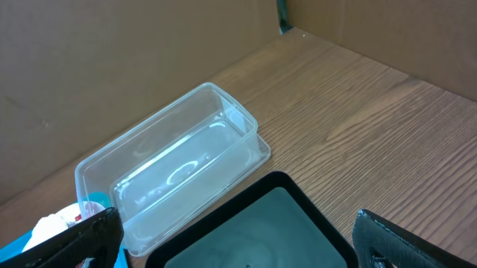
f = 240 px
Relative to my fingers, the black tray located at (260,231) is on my right.
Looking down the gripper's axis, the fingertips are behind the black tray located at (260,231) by 8.9in.
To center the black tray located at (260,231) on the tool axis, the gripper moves 1.5in right and 9.6in down.
